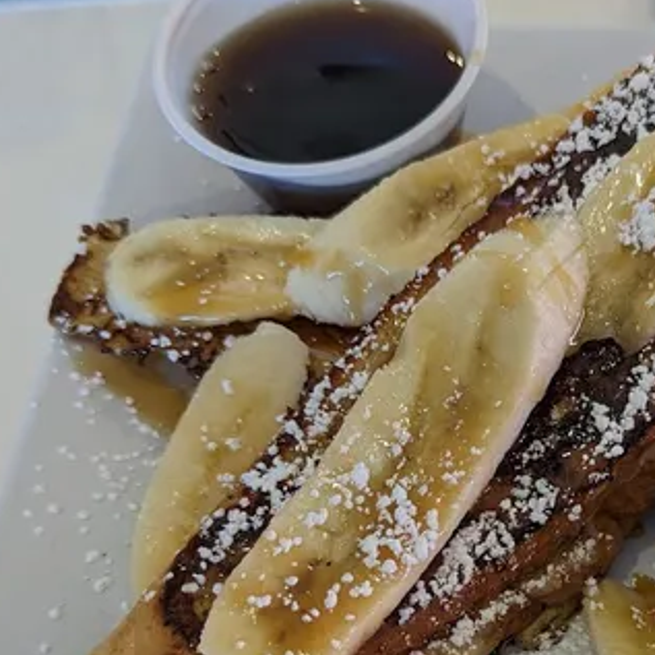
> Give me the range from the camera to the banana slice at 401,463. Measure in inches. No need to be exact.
12 inches
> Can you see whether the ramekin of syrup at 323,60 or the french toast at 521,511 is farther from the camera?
the ramekin of syrup
